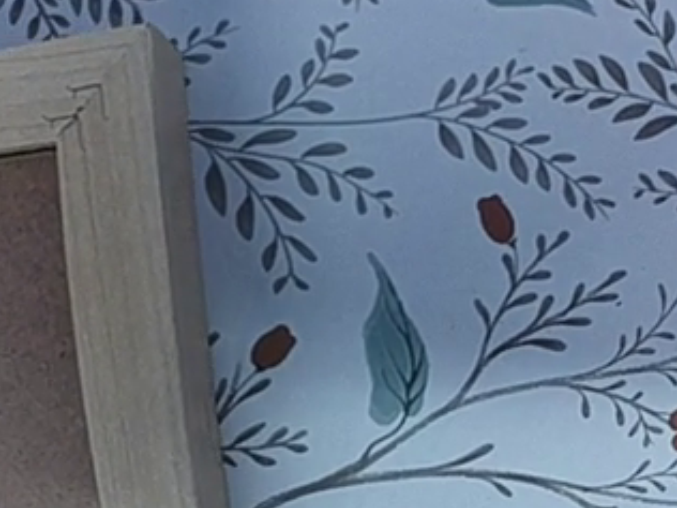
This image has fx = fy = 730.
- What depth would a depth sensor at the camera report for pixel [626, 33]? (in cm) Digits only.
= 13.8
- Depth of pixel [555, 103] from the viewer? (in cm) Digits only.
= 13.9
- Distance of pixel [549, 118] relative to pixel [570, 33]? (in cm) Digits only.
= 1.9
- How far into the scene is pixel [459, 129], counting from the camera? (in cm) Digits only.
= 13.9
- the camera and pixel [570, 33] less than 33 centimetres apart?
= Yes.
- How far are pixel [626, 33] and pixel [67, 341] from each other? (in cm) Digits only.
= 12.5
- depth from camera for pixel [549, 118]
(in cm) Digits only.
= 13.9
